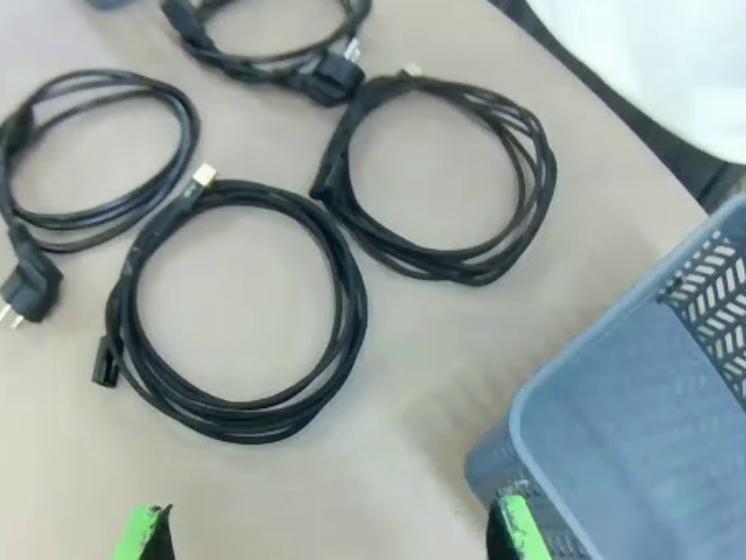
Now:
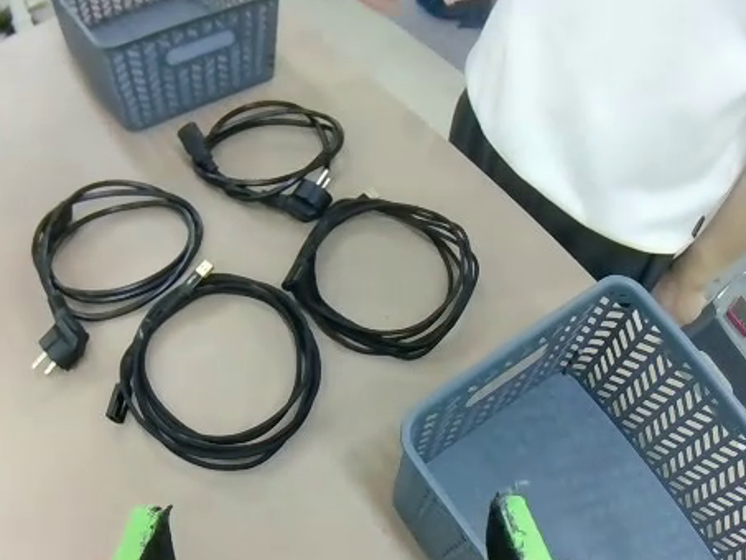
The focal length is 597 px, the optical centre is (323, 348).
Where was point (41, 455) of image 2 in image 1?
[17, 435]
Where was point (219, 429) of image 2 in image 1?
[238, 392]
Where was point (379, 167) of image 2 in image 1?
[420, 35]
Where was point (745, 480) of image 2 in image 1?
out of view
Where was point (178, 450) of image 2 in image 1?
[187, 420]
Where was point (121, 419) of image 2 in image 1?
[111, 383]
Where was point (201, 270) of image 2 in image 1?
[201, 178]
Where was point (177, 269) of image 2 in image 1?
[169, 177]
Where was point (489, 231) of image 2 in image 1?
[559, 119]
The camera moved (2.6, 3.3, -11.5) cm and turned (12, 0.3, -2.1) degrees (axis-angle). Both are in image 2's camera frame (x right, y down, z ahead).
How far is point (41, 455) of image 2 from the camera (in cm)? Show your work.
In image 1: (17, 435)
Lens distortion: too large to triangulate
Depth ≈ 44.7 cm
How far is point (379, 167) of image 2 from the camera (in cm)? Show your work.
In image 1: (420, 35)
Lens distortion: too large to triangulate
Depth ≈ 61.5 cm
